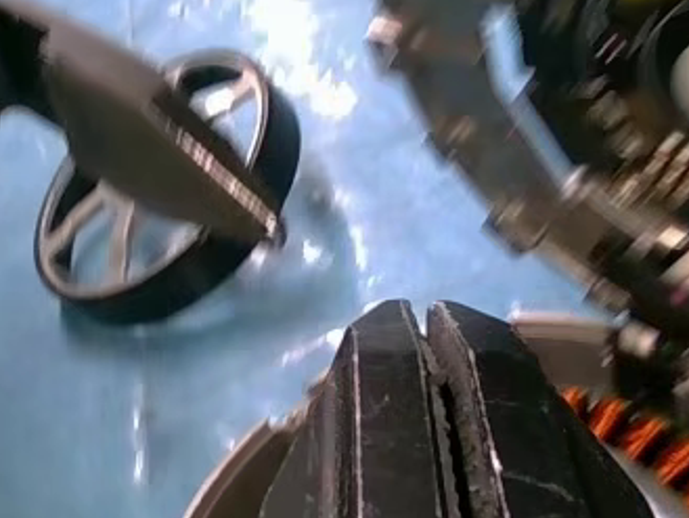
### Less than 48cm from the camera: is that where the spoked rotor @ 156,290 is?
Yes.

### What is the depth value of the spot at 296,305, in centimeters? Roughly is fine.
Around 20cm.

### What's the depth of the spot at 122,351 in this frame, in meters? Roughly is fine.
Around 0.21m.

